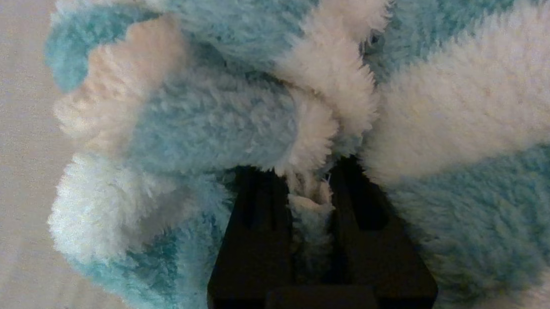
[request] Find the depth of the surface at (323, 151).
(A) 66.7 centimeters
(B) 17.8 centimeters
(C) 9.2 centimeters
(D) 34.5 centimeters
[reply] C
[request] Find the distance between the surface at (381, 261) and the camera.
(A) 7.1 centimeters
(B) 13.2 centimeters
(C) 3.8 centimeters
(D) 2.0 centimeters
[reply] A
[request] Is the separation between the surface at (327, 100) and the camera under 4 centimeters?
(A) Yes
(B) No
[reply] B
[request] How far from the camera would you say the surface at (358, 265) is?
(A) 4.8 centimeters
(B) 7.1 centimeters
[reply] B
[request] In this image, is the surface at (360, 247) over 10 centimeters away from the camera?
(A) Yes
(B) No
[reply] B
